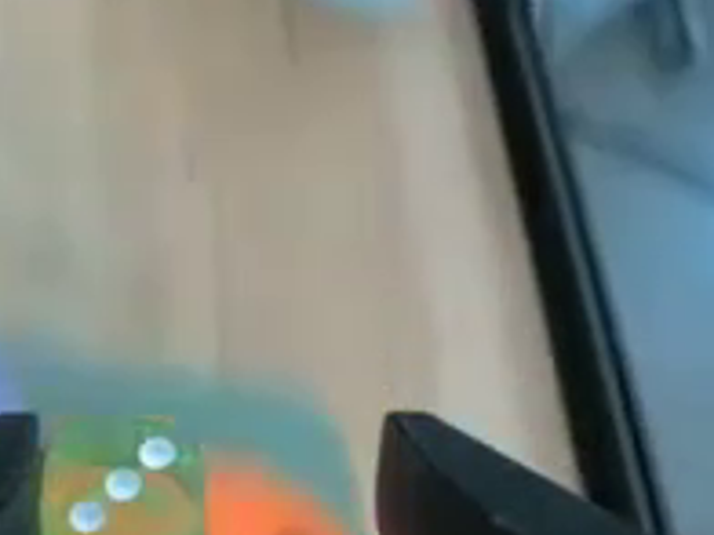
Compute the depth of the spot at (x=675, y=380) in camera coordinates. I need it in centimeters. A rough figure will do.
219
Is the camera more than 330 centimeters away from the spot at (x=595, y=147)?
no
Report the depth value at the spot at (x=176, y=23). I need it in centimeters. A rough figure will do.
43
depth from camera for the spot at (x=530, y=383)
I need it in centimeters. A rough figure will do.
46
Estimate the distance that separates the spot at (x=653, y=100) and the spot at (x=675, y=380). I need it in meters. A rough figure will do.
0.75
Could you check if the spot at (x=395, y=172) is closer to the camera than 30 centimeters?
no
